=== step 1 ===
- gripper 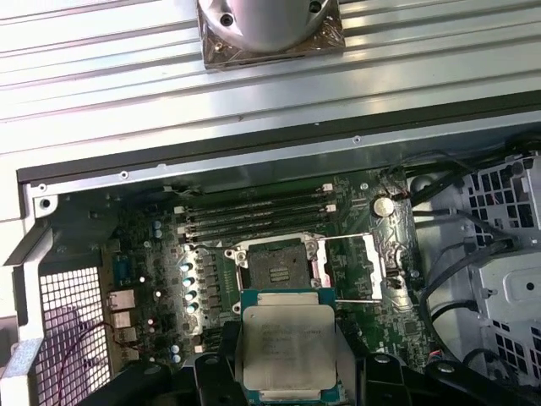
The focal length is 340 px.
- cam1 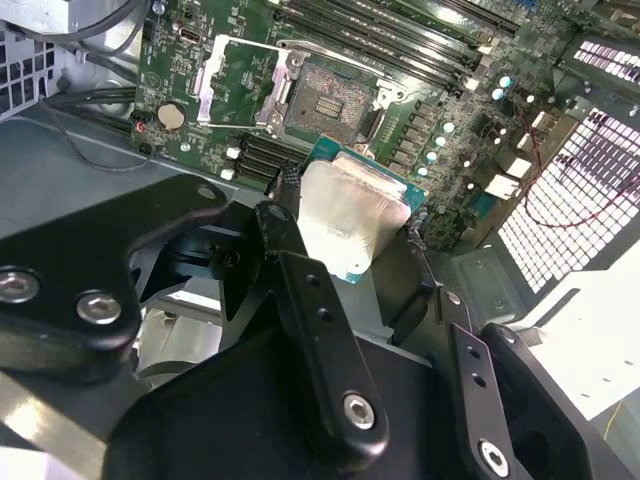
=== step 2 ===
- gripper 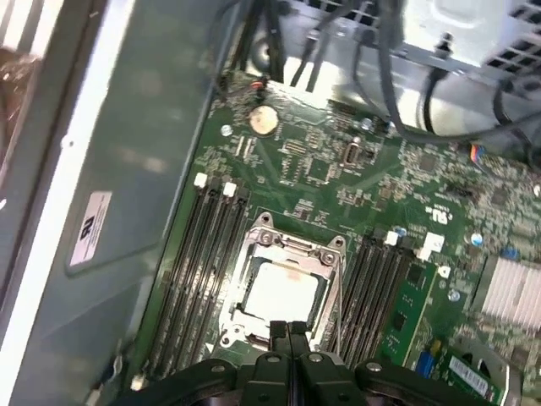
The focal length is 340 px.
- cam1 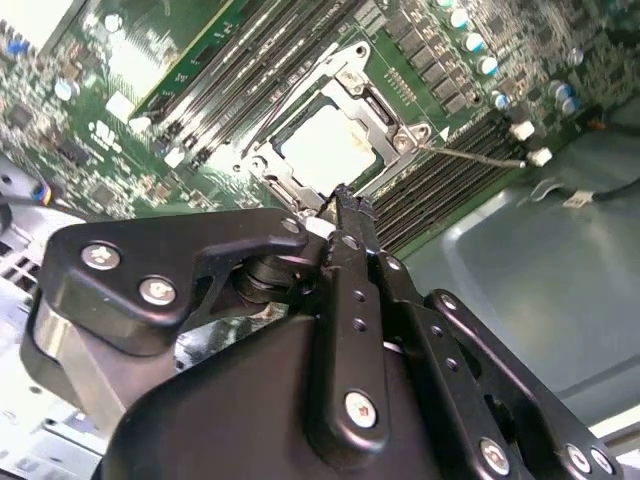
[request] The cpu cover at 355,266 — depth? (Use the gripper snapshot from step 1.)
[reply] 0.336 meters
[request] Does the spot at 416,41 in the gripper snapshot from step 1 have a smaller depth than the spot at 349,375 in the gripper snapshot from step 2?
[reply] no
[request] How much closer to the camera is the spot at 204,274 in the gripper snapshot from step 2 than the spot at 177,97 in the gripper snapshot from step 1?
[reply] 0.137 meters
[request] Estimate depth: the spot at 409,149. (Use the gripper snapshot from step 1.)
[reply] 0.277 meters
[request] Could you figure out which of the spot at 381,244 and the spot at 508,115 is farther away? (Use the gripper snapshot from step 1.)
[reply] the spot at 381,244
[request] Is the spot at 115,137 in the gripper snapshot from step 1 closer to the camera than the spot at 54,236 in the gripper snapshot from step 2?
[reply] no
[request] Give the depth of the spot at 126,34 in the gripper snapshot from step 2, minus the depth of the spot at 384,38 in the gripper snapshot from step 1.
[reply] -0.281 meters
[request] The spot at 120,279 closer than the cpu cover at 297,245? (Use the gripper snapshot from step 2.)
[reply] yes
